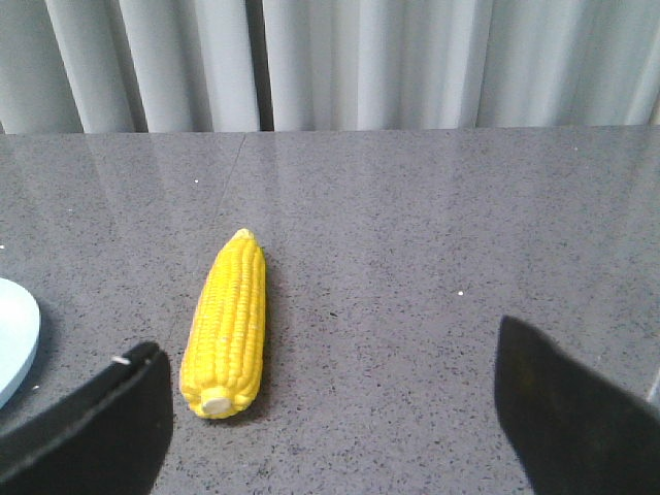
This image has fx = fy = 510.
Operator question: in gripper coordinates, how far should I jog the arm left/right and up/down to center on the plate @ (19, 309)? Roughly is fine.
Go 24 centimetres left and 12 centimetres down.
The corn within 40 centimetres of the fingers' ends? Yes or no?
Yes.
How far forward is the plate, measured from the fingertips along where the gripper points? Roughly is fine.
Approximately 24 centimetres.
